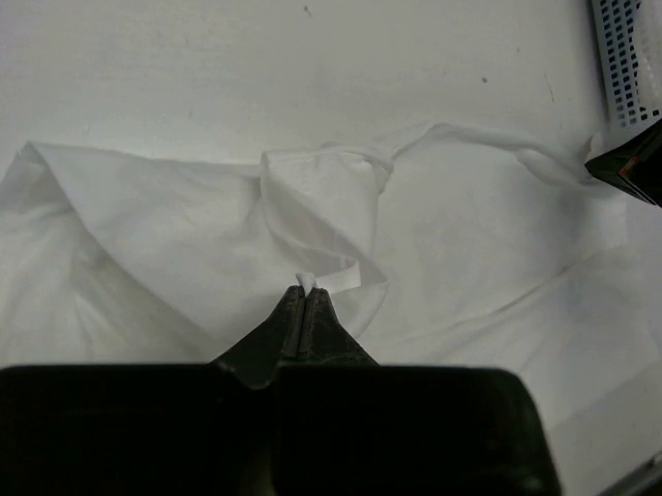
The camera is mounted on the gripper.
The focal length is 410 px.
Prompt: The spot at pixel (x=97, y=309) — depth? (Unit: metres) Return JSON.
Response: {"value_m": 0.254}

Prompt: Estimate depth: the spot at pixel (x=174, y=109). (Unit: metres) Return JSON.
Response: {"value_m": 0.285}

Prompt: Which is farther out, the spot at pixel (x=275, y=359) or the spot at pixel (x=476, y=239)? Return JSON.
Response: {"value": "spot at pixel (x=476, y=239)"}

Prompt: Okay, the spot at pixel (x=487, y=55) versus the spot at pixel (x=64, y=169): which one's closer to the camera? Return JSON.
Response: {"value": "spot at pixel (x=64, y=169)"}

Prompt: the depth at the spot at pixel (x=53, y=212)? (Unit: metres) Return JSON.
Response: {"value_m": 0.248}

